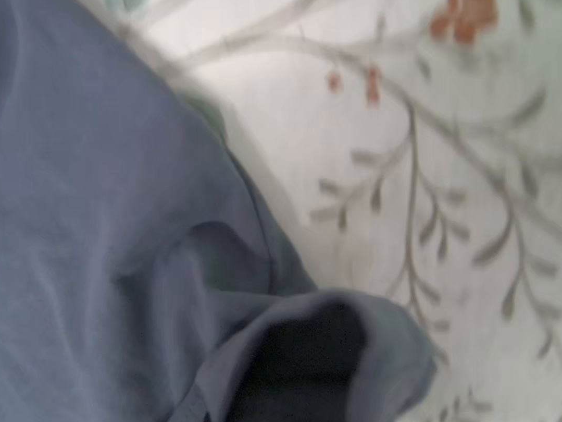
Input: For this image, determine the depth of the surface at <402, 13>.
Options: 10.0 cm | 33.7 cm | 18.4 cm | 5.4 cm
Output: 10.0 cm
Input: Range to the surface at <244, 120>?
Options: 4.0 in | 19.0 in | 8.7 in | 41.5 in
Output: 4.0 in
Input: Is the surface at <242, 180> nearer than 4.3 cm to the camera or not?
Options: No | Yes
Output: No
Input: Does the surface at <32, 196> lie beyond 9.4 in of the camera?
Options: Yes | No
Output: No
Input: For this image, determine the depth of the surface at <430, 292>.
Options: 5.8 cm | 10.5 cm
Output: 10.5 cm
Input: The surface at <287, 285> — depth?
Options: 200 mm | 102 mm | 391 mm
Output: 102 mm
